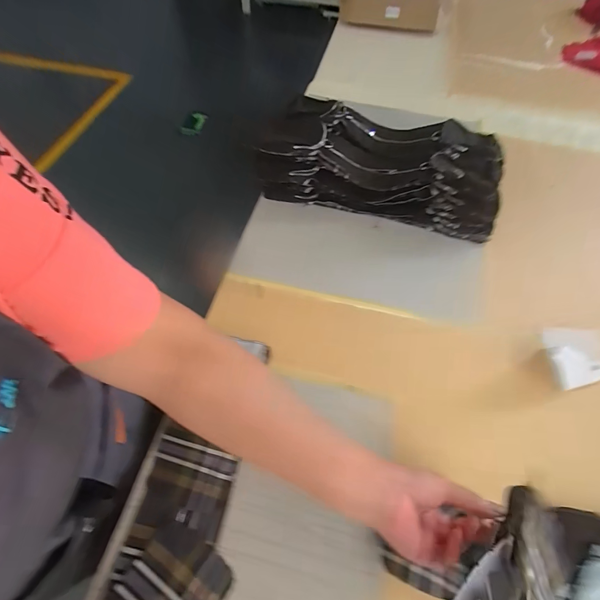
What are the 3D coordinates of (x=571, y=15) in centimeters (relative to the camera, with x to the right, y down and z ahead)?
(88.4, -92.8, 104.4)

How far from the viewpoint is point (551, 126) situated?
88.4 cm

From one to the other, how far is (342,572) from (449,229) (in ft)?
2.176

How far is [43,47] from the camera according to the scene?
5.096ft

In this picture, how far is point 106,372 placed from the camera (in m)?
0.249

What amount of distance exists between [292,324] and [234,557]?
1.172ft

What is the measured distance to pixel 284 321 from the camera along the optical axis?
0.617 metres

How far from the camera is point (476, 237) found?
716 millimetres

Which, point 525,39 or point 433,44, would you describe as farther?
point 525,39

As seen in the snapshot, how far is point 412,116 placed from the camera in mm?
876

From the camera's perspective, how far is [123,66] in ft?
5.493

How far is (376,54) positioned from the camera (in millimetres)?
1003

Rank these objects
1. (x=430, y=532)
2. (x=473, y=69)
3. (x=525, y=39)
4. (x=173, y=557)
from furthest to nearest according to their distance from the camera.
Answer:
(x=525, y=39), (x=473, y=69), (x=173, y=557), (x=430, y=532)

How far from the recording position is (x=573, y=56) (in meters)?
1.023

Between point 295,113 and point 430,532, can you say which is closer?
point 430,532

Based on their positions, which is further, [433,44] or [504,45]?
[504,45]

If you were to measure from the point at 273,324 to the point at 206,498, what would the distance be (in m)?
0.293

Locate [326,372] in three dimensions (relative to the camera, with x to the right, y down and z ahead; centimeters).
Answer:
(4.7, 12.9, 57.5)

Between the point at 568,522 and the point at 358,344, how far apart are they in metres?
0.382

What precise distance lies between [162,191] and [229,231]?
0.518m

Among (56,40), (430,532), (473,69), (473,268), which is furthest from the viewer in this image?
(56,40)

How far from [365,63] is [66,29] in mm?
1447

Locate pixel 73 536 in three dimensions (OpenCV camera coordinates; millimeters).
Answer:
(-254, 264, 365)
